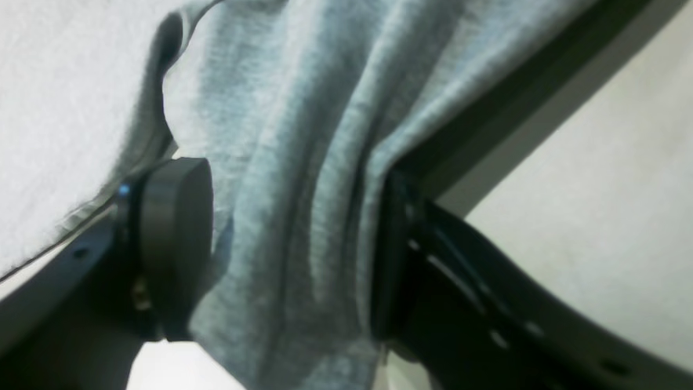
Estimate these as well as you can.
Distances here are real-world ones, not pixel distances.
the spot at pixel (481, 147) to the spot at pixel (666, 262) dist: 0.049m
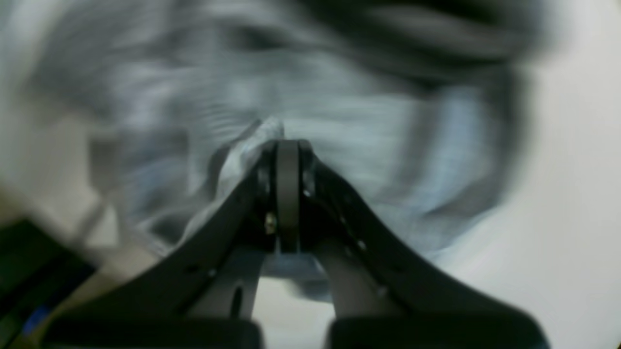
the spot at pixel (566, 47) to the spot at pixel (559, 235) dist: 0.165m
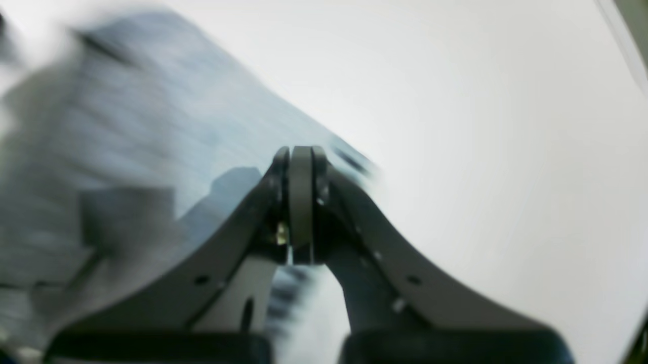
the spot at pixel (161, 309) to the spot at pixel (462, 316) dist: 0.054m
